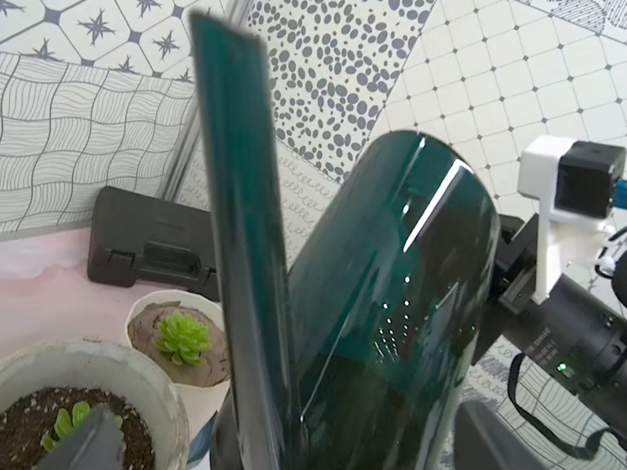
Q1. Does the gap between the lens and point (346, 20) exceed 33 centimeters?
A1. yes

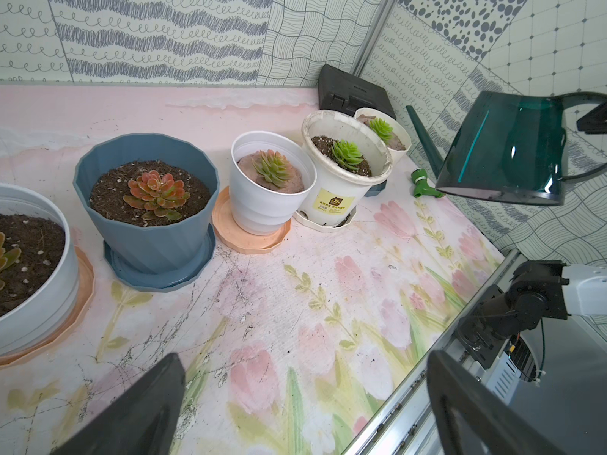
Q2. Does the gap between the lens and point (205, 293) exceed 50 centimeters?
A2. no

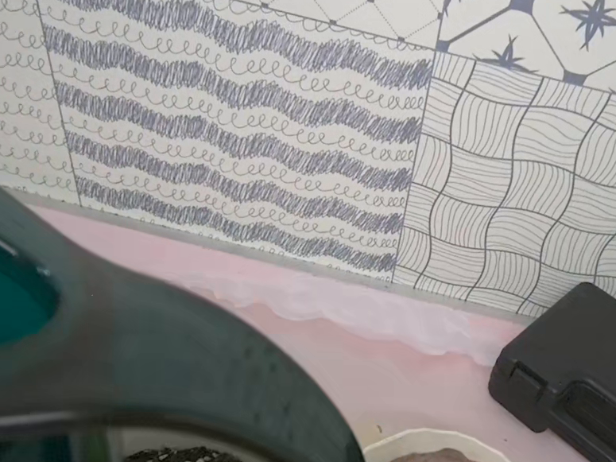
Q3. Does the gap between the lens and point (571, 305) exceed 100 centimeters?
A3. no

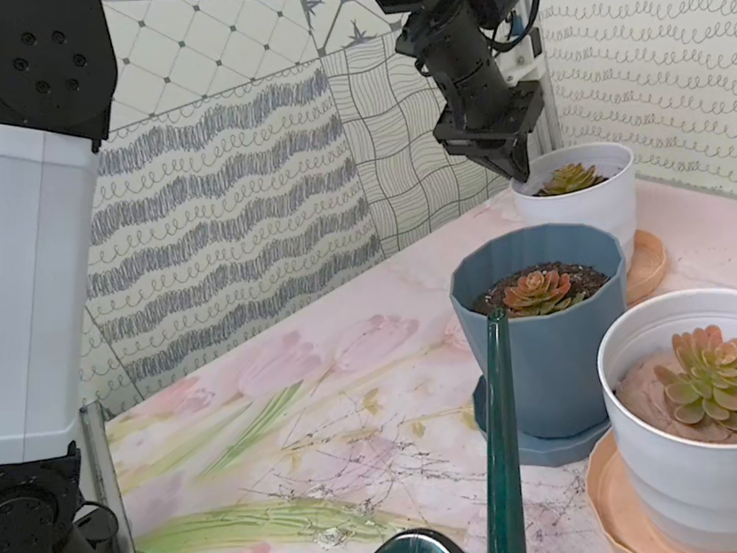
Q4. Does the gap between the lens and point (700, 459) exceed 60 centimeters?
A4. no

